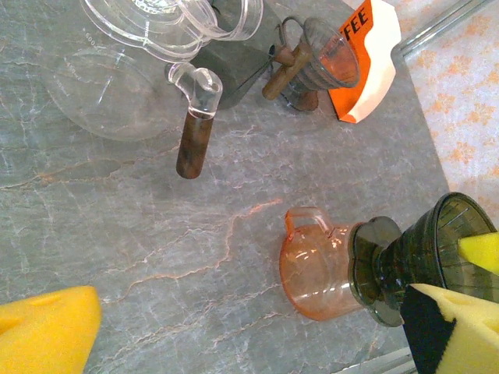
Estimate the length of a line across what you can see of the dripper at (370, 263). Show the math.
True span ≈ 15.7 cm
Opposite edges: (281, 273), (458, 255)
Apparent span = √((458 - 281)² + (273 - 255)²) = 178 px
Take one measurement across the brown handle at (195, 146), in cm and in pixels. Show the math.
True span ≈ 2.1 cm
Opposite edges: (180, 144), (206, 149)
Apparent span = √((206 - 180)² + (149 - 144)²) = 26 px
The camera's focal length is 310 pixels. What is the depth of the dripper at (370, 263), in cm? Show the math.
Distance from the camera = focal length × true span / apparent span = 310 × 15.7 / 178 = 27.3 cm
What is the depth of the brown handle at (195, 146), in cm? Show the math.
Distance from the camera = focal length × true span / apparent span = 310 × 2.1 / 26 = 25.0 cm
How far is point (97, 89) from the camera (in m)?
0.28
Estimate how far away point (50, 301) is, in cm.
8.1
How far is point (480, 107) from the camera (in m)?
0.72
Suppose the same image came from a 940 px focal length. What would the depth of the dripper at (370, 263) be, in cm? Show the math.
Distance from the camera = focal length × true span / apparent span = 940 × 15.7 / 178 = 82.9 cm
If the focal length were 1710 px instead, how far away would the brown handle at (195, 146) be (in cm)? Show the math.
Distance from the camera = focal length × true span / apparent span = 1710 × 2.1 / 26 = 138.1 cm
